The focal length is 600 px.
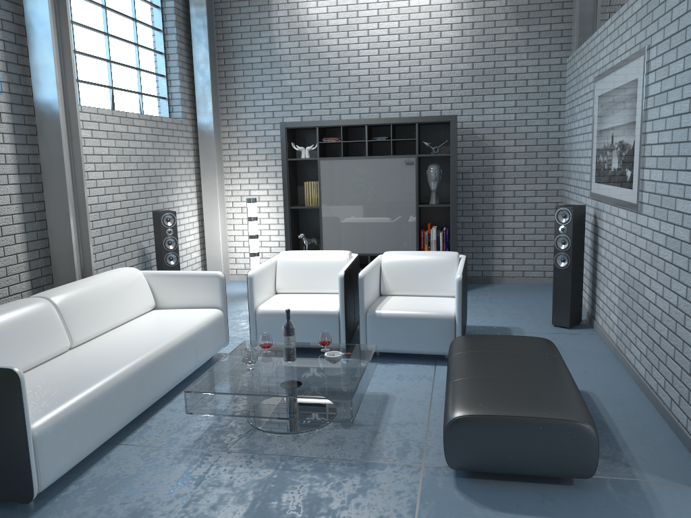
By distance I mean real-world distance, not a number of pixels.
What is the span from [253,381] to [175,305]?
5.55 ft

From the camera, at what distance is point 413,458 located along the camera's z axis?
2.97m

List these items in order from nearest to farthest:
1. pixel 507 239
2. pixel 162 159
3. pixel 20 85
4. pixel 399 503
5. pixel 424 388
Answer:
pixel 399 503
pixel 424 388
pixel 20 85
pixel 162 159
pixel 507 239

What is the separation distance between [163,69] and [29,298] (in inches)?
159

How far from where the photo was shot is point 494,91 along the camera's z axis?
6715 mm

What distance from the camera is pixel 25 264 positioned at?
4.45 meters

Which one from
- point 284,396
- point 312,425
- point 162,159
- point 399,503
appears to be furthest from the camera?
point 162,159

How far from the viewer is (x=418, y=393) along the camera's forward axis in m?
3.80

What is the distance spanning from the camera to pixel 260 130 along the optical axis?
23.9 feet

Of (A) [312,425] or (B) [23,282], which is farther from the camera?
(B) [23,282]

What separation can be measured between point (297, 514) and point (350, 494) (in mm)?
269

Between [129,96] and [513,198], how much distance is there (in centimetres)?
433

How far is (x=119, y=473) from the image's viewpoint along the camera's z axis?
9.54ft

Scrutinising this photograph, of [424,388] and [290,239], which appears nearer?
[424,388]

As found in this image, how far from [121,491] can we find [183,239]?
14.7ft

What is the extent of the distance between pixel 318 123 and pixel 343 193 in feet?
2.68

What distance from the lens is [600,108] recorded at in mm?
4841

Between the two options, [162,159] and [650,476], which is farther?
[162,159]

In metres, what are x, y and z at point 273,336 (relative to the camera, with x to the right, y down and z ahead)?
(-0.55, 0.60, 4.59)

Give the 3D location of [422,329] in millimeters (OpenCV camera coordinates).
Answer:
(558, 510, 4325)

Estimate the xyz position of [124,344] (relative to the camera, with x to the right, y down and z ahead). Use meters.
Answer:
(-1.37, 0.54, 3.72)

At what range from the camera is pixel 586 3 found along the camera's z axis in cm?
620

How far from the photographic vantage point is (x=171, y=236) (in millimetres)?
5711
